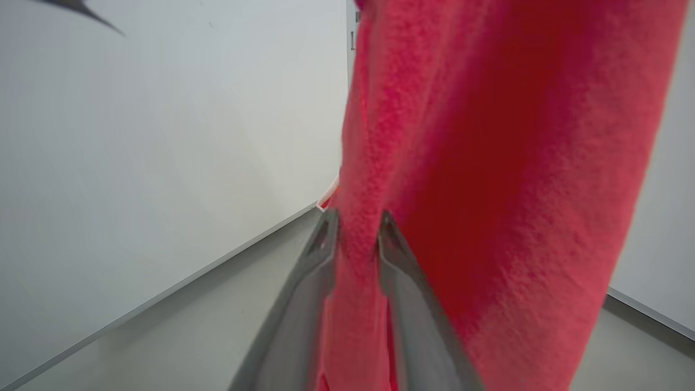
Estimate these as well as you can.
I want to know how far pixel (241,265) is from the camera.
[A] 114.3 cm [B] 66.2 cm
B
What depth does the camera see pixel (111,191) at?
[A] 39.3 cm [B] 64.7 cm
A
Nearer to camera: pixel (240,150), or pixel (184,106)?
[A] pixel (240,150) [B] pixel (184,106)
B
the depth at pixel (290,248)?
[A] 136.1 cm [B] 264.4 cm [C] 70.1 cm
C
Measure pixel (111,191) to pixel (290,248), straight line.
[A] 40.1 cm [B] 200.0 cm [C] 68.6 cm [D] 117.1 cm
A
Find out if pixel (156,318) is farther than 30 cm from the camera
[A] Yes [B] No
A
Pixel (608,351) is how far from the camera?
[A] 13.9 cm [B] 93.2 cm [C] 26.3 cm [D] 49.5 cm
D
